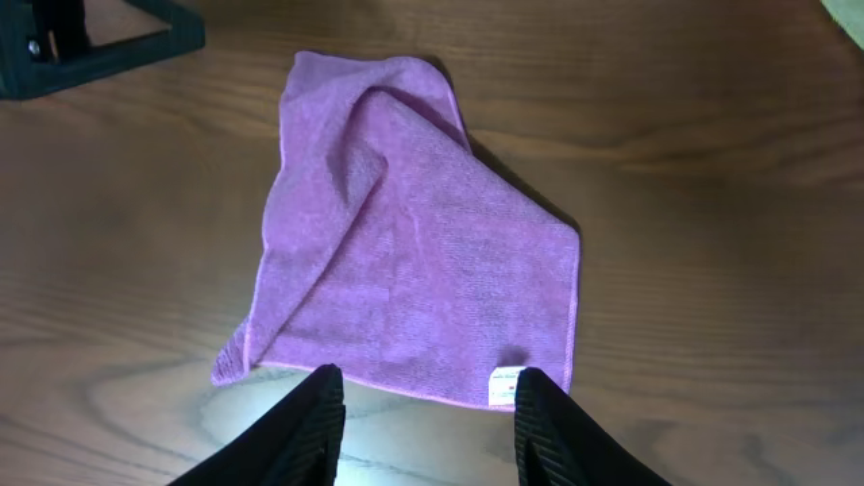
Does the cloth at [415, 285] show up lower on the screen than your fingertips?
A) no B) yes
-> A
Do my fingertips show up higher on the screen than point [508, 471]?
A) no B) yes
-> B
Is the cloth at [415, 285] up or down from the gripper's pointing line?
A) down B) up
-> A
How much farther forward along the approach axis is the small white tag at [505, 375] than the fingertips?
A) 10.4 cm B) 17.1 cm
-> B
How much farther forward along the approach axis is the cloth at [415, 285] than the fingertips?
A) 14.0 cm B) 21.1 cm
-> B
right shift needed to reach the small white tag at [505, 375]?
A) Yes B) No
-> A
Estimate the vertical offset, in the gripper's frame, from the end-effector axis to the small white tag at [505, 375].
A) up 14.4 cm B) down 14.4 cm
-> B
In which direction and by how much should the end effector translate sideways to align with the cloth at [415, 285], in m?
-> Left 0.011 m
